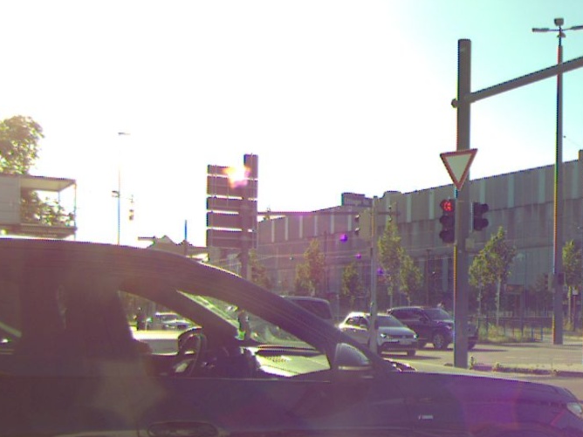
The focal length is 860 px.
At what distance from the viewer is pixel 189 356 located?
4945 mm

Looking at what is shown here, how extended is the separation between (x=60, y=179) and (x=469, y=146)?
132 feet

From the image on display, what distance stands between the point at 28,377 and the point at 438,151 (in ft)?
45.8

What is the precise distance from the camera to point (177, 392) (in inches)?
189

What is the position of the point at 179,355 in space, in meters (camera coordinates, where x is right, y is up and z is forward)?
(-0.61, -0.74, 4.86)

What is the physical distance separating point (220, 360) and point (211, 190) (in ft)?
95.4

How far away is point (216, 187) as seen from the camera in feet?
111

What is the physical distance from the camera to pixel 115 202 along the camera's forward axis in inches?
1777

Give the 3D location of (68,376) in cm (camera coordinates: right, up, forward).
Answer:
(-77, -53, 311)

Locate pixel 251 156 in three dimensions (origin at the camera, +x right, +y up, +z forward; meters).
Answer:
(-1.46, 2.25, 34.26)

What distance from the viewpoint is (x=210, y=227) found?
3356 cm

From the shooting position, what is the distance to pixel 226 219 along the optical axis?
33849 millimetres

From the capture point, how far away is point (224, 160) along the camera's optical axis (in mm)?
33796

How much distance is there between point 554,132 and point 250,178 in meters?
15.2

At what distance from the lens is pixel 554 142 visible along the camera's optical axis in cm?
3974

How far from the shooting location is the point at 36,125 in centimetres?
7096
